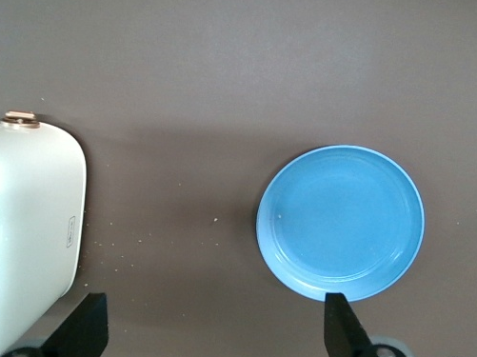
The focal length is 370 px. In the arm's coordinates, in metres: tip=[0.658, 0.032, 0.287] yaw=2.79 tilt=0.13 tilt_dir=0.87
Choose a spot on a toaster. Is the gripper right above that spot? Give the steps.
Toaster: at (9, 176)
Where the gripper would land: (242, 160)
Gap right in the image ≈ -0.194 m
Gap up in the image ≈ 0.020 m (measured parallel to the ground, though from here the point appears below the landing spot)
Image right, in the arm's axes = (cos(yaw), sin(yaw)) = (cos(2.79), sin(2.79)) = (-0.939, 0.344)
Image up, in the arm's axes = (-sin(yaw), cos(yaw)) = (-0.344, -0.939)
Move = gap right · image right + gap up · image up = -0.194 · (-0.939, 0.344) + 0.020 · (-0.344, -0.939) = (0.175, -0.086) m
New position = tip + move = (0.658, 0.032) + (0.175, -0.086) = (0.833, -0.054) m
Distance to move = √(0.175² + (-0.086)²) = 0.195 m
Lined up (within 0.02 m)? 0.195 ≥ 0.02, so no
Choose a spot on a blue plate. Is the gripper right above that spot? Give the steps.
Blue plate: at (339, 223)
Where the gripper would land: (242, 160)
Gap right in the image ≈ 0.120 m
Gap up in the image ≈ -0.081 m
Image right, in the arm's axes = (cos(yaw), sin(yaw)) = (cos(2.79), sin(2.79)) = (-0.939, 0.344)
Image up, in the arm's axes = (-sin(yaw), cos(yaw)) = (-0.344, -0.939)
Move = gap right · image right + gap up · image up = 0.120 · (-0.939, 0.344) + (-0.081) · (-0.344, -0.939) = (-0.085, 0.117) m
New position = tip + move = (0.658, 0.032) + (-0.085, 0.117) = (0.573, 0.149) m
Distance to move = √((-0.085)² + 0.117²) = 0.145 m
Lined up (within 0.02 m)? 0.145 ≥ 0.02, so no
